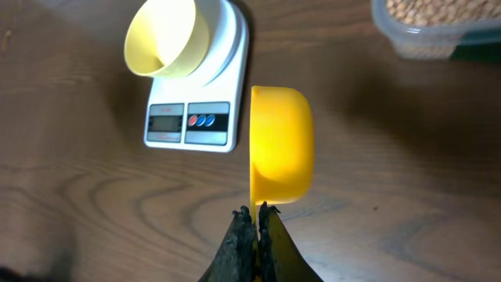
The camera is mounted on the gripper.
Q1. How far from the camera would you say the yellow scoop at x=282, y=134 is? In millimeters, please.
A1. approximately 99 mm

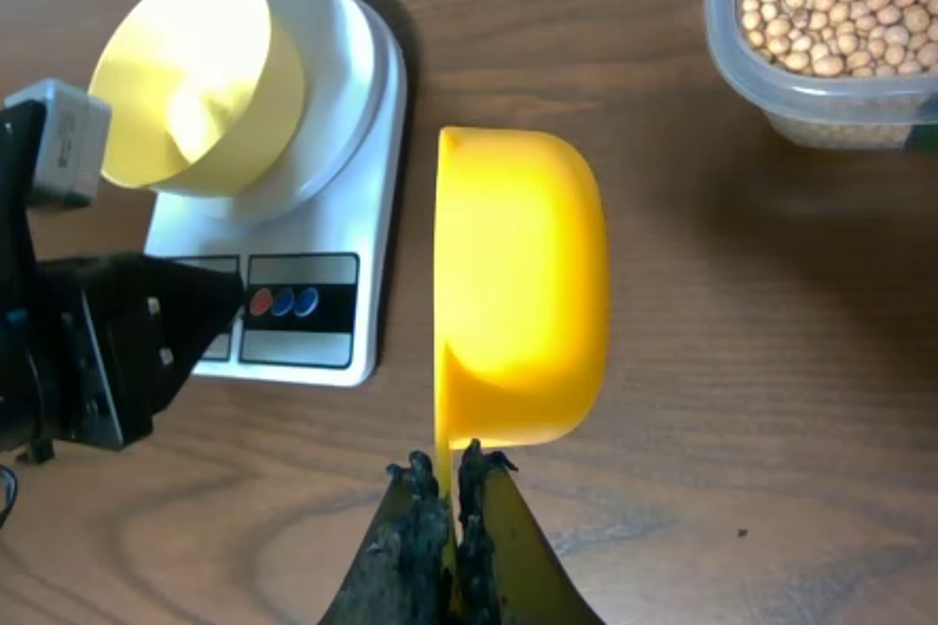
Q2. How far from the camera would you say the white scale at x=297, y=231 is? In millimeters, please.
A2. approximately 347 mm

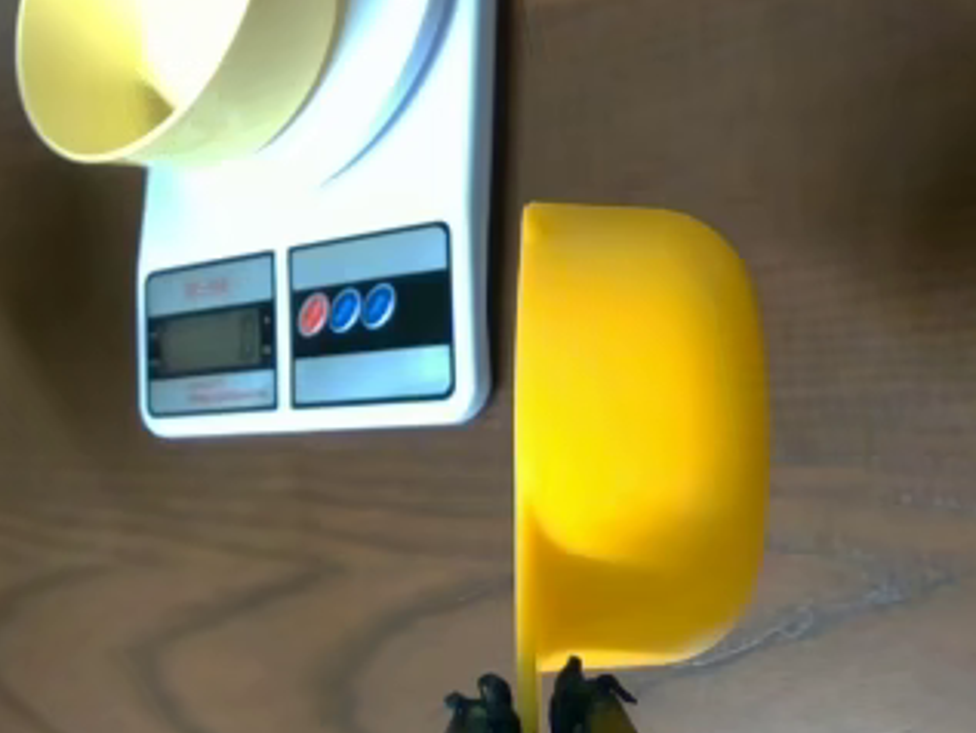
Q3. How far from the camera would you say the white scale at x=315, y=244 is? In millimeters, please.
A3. approximately 338 mm

